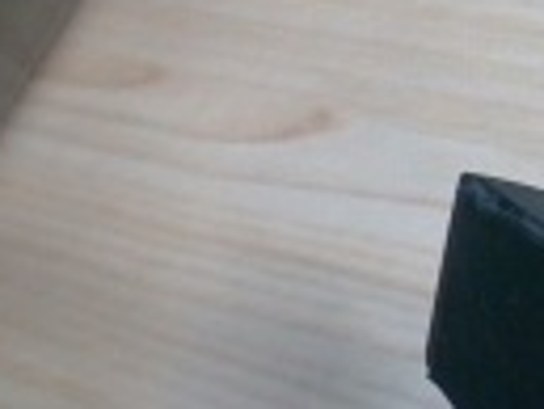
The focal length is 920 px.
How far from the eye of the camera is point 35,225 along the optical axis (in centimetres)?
15.5

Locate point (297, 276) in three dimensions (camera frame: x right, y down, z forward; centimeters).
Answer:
(0.3, 1.2, 15.6)

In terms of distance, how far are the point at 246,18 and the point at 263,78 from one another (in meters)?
0.02

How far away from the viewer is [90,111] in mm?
172

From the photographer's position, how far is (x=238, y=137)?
0.567 feet

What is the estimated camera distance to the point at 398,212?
16.7 cm

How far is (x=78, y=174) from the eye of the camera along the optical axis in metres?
0.16

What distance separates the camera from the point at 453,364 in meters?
0.11

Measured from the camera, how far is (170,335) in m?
0.15

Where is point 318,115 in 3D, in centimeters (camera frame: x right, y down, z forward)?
(0.8, -1.7, 17.8)

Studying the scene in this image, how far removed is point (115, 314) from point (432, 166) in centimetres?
6.3

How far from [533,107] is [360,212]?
0.04m

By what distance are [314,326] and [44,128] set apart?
61 millimetres

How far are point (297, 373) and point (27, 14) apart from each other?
0.293ft

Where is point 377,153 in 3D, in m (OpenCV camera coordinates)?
(0.018, -0.009, 0.174)

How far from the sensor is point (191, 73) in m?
0.18

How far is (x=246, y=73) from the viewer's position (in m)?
0.18
